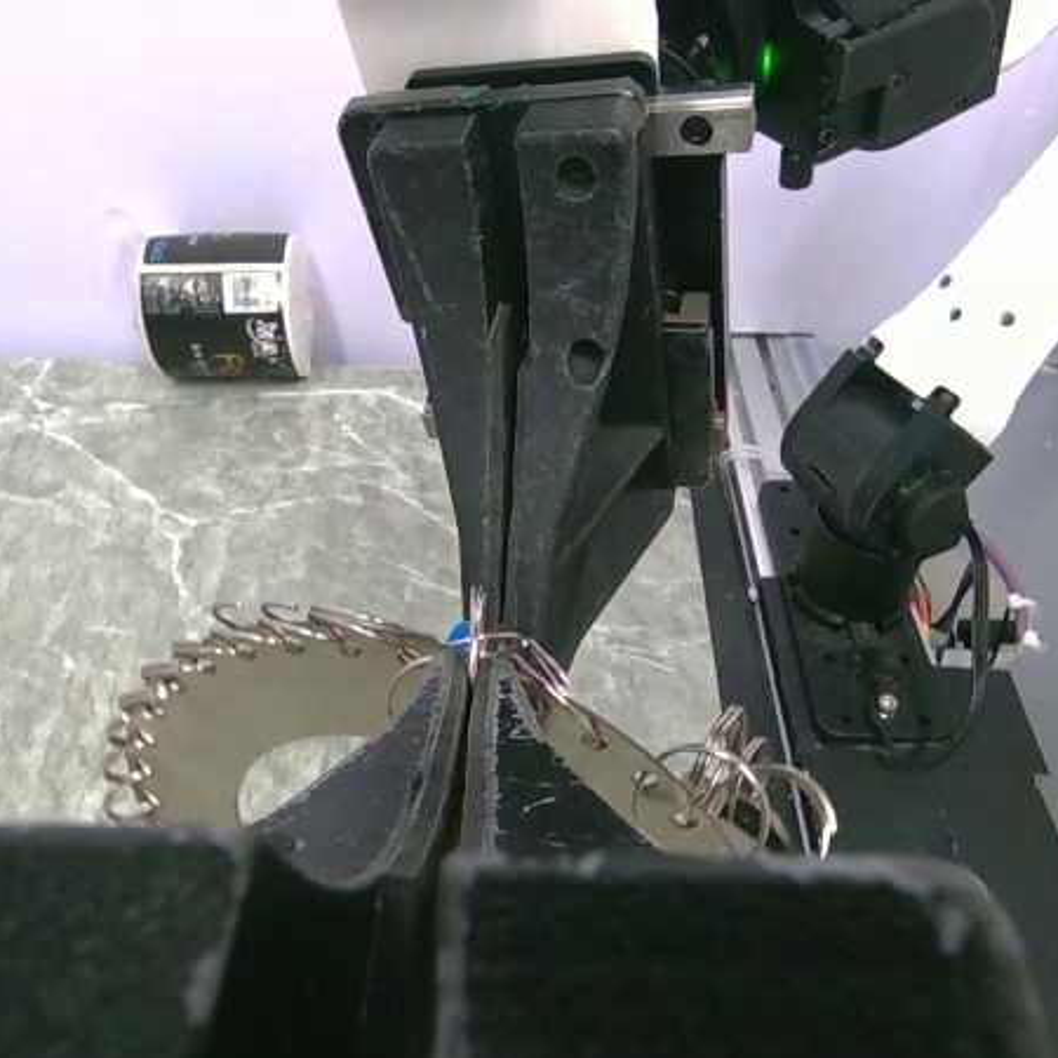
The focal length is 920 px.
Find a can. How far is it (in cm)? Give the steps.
Position in the image: (222, 299)
Endpoints: (224, 233), (224, 379)
Size in the image = 379 - 233 = 146 px
Real size: about 10.1 cm
Depth = focal length * real size / size in the image = 920 * 10.1 / 146 = 63.6 cm
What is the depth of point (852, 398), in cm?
43.8
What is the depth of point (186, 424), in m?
0.656
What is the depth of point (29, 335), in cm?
75.4
